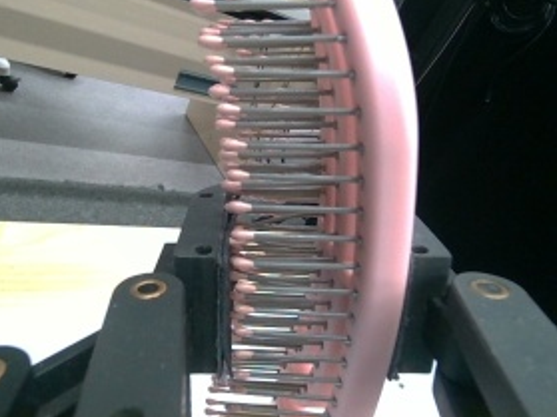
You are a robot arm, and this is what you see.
Input: How far is it from the surface at (498, 78) over to the brush seen at (342, 204)?
A) 2971 millimetres B) 732 millimetres C) 1474 millimetres
Output: C
Input: nearer the camera? the surface at (158, 192) or the brush seen at (342, 204)
A) the brush seen at (342, 204) B) the surface at (158, 192)
Output: A
Input: If I'm looking through this camera, how far away is the surface at (48, 24)?
A) 1684 millimetres B) 2670 millimetres C) 1062 millimetres D) 4233 millimetres
Output: C
Input: Which one is deeper in the image, the surface at (532, 346) or the surface at (72, 324)?
A) the surface at (532, 346) B) the surface at (72, 324)
Output: B
Input: For this image, is the surface at (464, 326) less than 30 millimetres away from the camera?
A) No B) Yes
Output: A
Input: Camera distance of the surface at (498, 78)?
A) 657 millimetres B) 5608 millimetres C) 1343 millimetres D) 2744 millimetres
Output: C
Input: Checking: how far is the surface at (186, 174) from my camera right now?
A) 4595 millimetres B) 1626 millimetres C) 968 millimetres D) 2734 millimetres
Output: B
